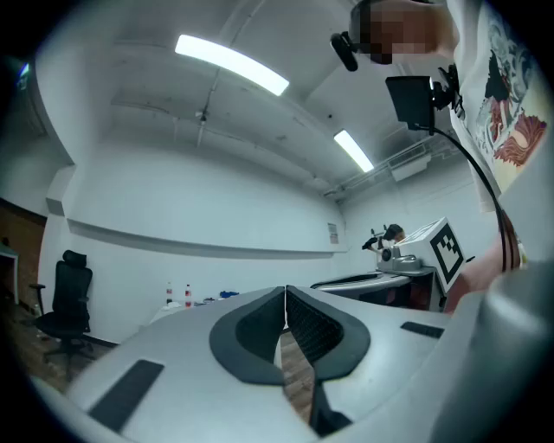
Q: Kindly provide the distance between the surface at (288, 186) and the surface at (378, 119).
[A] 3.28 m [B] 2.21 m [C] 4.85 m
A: [B]
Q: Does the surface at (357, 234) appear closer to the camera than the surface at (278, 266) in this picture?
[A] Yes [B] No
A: [B]
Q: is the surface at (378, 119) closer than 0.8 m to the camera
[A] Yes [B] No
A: [B]
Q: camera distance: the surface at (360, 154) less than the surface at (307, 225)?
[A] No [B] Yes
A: [B]
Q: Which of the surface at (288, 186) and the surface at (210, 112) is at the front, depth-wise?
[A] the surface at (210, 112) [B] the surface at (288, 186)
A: [A]
